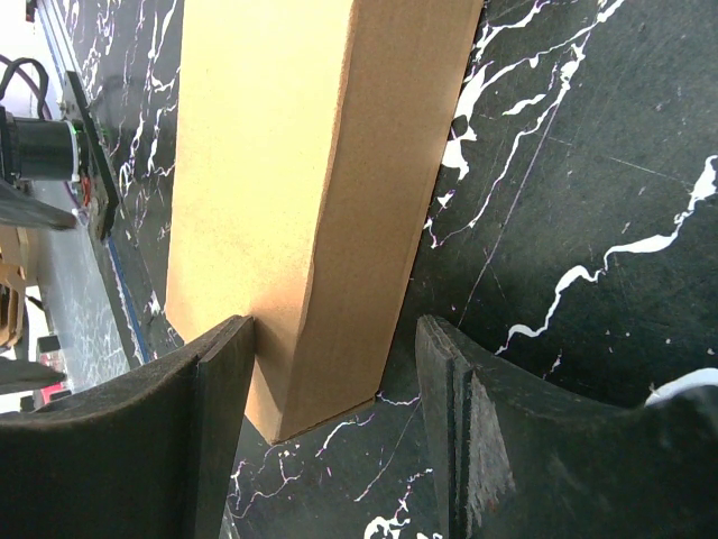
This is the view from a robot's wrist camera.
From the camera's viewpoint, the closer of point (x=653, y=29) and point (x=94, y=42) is point (x=653, y=29).
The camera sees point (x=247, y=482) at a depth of 27.6 cm.
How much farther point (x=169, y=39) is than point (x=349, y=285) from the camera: 15.4 cm.
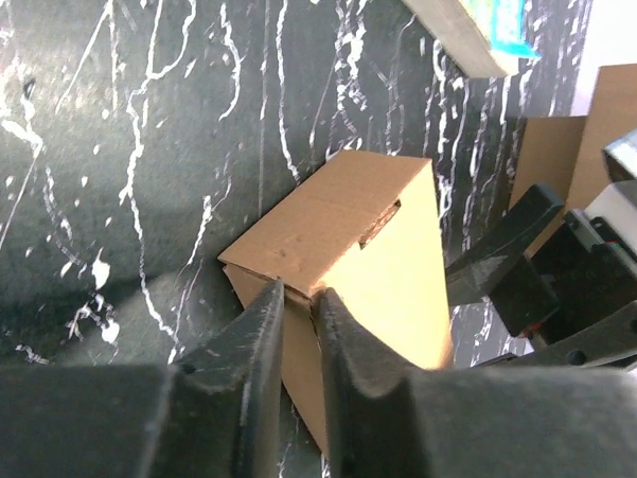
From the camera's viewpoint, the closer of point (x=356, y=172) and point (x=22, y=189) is point (x=22, y=189).
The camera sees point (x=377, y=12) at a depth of 22.0 cm.
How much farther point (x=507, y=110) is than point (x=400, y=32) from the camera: 16.1 cm.
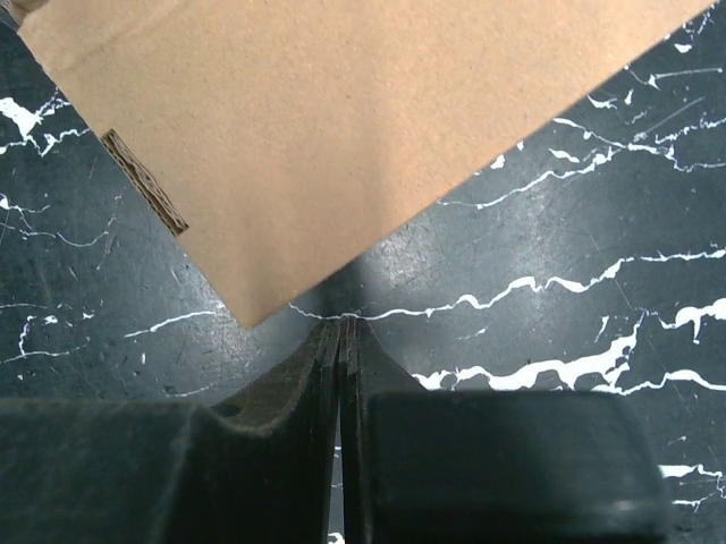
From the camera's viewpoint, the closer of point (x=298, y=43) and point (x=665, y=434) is point (x=298, y=43).
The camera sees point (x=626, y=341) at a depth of 18.0 cm.
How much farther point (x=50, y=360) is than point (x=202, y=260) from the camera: 5.3 cm.
